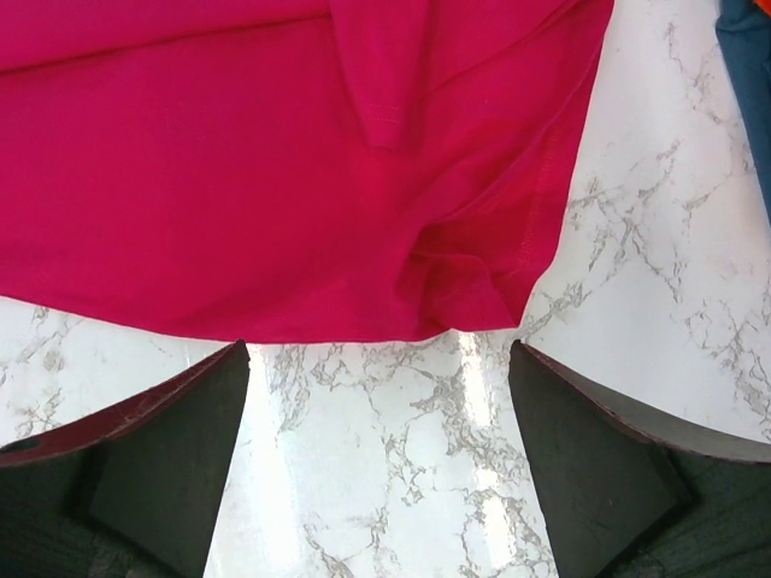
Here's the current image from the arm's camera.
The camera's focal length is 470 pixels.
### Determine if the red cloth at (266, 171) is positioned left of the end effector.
yes

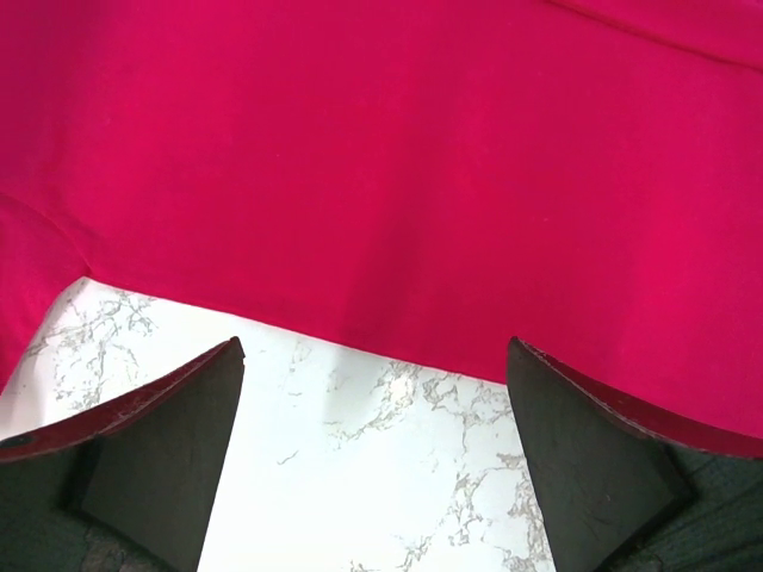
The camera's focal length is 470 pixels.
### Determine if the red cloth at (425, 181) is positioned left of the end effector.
no

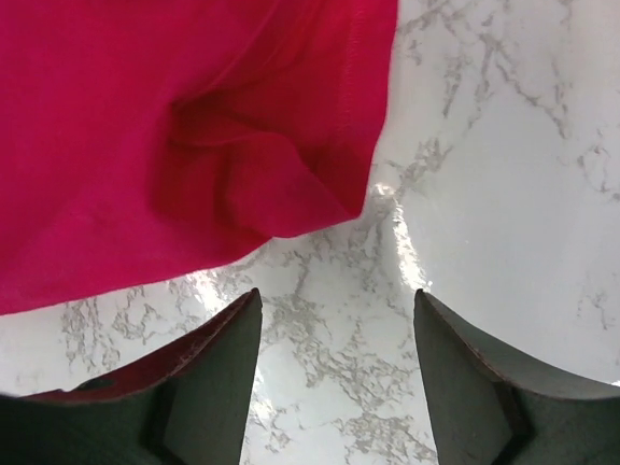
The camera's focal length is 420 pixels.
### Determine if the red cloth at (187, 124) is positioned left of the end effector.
yes

